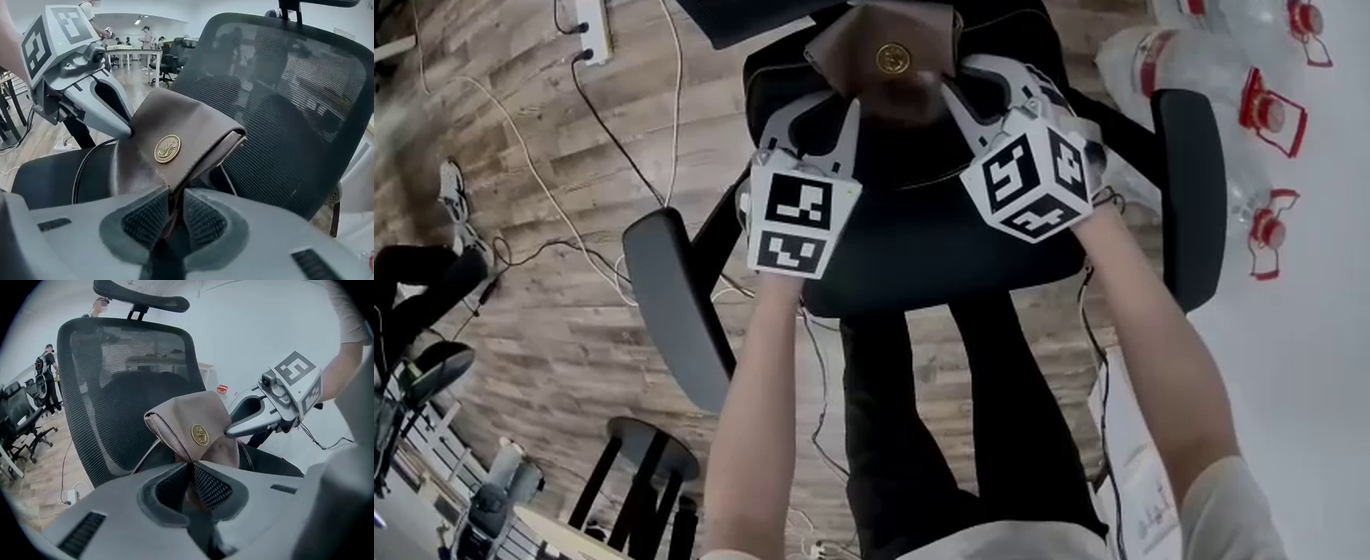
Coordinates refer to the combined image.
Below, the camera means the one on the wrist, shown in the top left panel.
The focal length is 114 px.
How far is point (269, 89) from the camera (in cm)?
18.1
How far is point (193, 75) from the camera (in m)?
0.299
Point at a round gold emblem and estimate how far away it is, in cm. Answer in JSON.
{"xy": [167, 149], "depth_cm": 10.9}
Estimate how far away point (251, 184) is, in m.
0.171
